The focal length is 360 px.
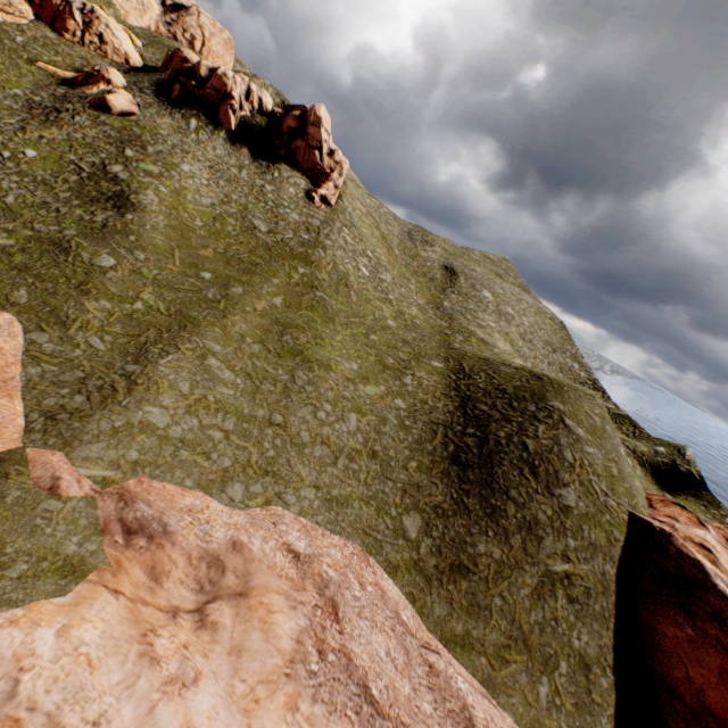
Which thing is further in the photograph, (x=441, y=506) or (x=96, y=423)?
(x=441, y=506)

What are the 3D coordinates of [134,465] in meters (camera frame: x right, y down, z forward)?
(-10.66, 4.73, 16.92)

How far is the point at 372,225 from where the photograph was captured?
53.4 m

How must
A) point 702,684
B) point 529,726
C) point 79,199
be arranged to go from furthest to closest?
1. point 79,199
2. point 702,684
3. point 529,726

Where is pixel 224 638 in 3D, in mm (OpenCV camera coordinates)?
(-5210, 10271, 13609)

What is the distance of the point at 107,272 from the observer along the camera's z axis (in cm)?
2494

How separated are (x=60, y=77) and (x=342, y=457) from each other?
53215mm

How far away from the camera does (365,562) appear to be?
18656 mm

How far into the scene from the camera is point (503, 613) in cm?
1941

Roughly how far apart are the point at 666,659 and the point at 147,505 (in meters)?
28.9

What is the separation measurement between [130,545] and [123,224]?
24.2 metres

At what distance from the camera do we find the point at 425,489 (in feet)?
76.1

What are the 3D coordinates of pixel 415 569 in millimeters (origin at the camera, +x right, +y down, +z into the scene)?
(2824, 11202, 19859)

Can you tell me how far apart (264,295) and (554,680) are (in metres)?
30.5

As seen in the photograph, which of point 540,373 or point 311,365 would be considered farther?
point 540,373

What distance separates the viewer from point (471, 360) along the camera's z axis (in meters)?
34.7

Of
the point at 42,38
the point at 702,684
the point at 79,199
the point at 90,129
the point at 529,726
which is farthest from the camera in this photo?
the point at 42,38

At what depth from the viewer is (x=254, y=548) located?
16.2 m

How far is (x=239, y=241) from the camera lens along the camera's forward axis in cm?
3388

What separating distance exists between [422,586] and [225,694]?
1052cm

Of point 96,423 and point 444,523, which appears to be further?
point 444,523

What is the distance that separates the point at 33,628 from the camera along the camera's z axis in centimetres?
1194

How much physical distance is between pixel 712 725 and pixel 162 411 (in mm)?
32792
